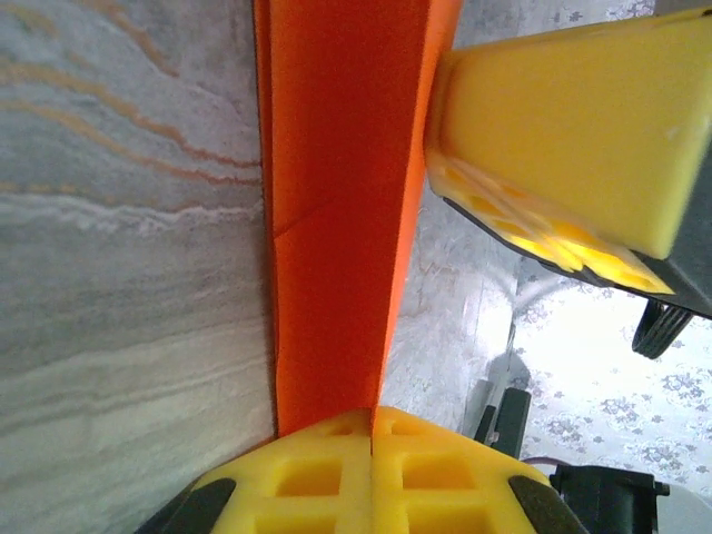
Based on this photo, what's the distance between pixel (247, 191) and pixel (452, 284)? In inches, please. 6.0
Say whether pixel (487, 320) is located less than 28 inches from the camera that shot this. Yes
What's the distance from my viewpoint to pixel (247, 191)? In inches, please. 2.5
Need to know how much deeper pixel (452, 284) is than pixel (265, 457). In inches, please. 5.2
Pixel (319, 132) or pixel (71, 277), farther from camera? pixel (319, 132)
